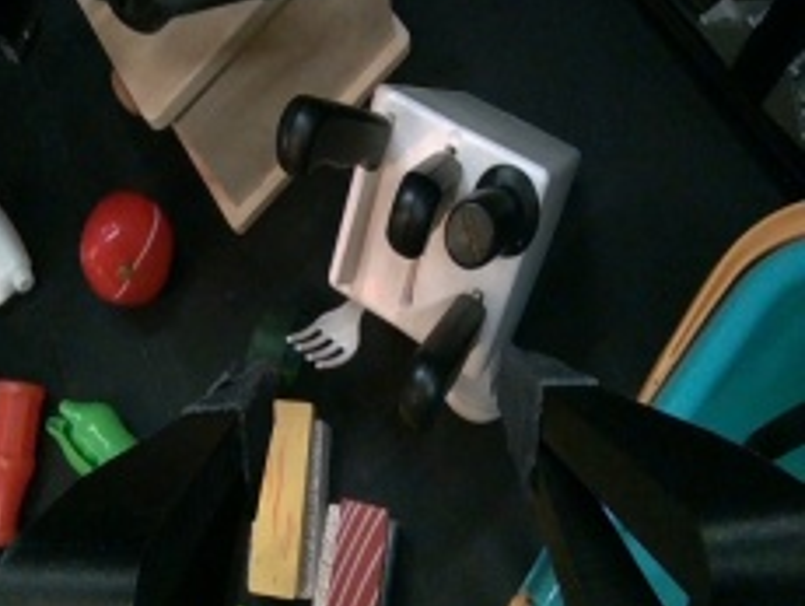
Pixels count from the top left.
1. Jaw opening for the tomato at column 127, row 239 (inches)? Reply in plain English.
Around 2.0 in across.
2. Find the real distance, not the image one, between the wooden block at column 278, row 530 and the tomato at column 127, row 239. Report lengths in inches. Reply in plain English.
It comes to 6.0 in.
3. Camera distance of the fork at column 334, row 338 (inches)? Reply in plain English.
Its depth is about 12.0 in.
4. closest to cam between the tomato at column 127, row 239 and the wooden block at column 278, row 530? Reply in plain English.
The wooden block, it seems.
